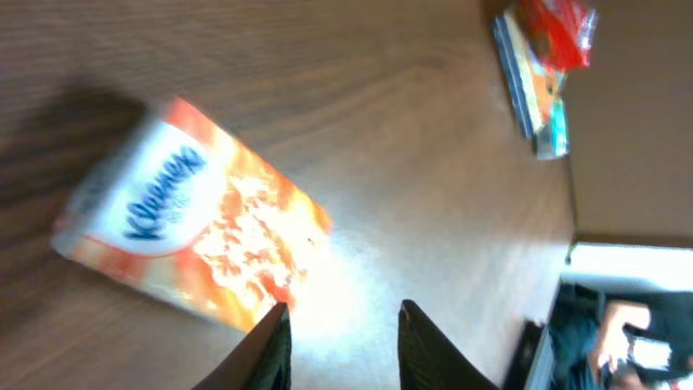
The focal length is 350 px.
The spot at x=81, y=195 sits 4 in from the camera.
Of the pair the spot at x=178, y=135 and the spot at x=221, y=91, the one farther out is the spot at x=221, y=91.
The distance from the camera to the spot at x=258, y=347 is 3 in.
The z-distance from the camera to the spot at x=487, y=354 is 13 in.
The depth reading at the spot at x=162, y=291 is 4 in.
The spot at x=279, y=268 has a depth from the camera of 5 in.
